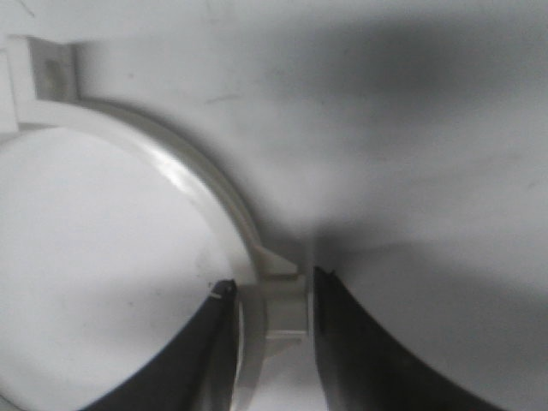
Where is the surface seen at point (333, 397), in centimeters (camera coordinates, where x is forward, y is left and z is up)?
(9.6, -1.4, -4.6)

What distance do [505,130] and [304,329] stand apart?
80 millimetres

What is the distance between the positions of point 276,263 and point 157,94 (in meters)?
0.061

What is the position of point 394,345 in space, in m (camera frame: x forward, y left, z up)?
(0.079, -0.023, -0.028)

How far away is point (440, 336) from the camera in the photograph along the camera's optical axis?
0.135 meters

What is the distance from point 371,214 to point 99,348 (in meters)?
0.102

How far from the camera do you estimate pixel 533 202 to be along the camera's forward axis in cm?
12.5

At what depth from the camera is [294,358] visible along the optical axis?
0.461ft

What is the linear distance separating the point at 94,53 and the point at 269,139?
0.189 ft

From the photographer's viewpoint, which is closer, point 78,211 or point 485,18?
point 485,18

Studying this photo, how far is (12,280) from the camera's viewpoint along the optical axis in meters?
0.143

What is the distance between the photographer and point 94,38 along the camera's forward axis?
12.5 cm

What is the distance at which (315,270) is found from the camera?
129 mm

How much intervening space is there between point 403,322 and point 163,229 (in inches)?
3.23

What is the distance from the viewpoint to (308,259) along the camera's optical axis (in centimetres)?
13.3

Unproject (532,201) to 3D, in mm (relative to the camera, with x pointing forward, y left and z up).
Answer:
(125, -76, -2)

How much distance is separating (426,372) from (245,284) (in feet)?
0.185

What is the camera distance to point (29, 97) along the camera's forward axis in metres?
0.113

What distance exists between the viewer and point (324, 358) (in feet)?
0.340

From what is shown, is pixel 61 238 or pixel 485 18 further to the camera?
pixel 61 238
